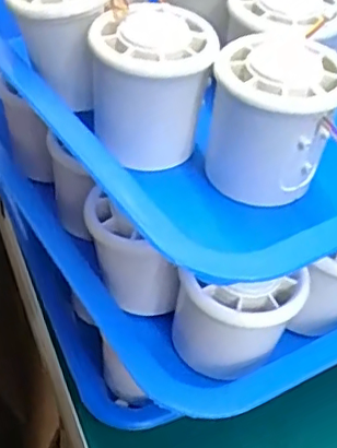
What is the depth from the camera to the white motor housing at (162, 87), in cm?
30.3
